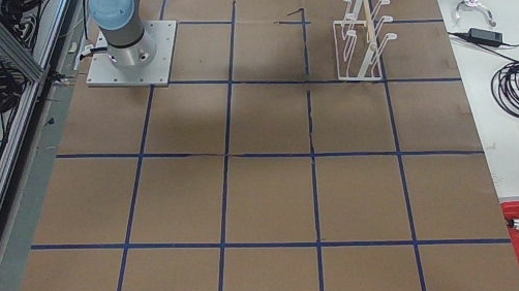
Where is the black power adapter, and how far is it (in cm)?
(490, 37), 133.2 cm
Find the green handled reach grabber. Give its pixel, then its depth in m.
(469, 0), 1.416 m
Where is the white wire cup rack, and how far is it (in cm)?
(359, 49), 122.8 cm
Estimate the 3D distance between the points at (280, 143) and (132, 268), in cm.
48.7
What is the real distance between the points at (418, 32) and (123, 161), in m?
1.004
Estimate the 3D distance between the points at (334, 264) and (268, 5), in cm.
85.8
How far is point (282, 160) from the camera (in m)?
1.055
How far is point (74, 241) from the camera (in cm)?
95.2
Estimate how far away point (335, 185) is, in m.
1.015
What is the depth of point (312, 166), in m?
1.044
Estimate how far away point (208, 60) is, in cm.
122.2
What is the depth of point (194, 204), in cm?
99.5
